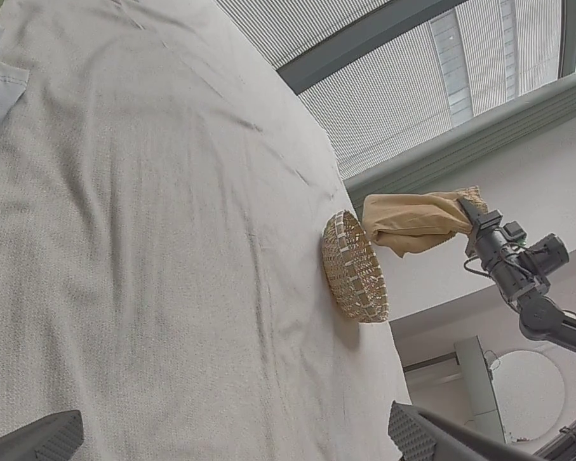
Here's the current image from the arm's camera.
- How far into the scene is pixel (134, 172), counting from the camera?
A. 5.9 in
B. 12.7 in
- B.
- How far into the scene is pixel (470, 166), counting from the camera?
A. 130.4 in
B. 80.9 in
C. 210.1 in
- B.
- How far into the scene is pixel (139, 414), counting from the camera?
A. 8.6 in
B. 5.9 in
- A.
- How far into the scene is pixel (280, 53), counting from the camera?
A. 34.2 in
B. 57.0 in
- B.
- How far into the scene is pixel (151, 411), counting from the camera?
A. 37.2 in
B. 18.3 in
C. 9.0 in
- C.
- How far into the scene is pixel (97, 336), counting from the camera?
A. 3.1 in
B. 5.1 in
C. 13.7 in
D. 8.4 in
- D.
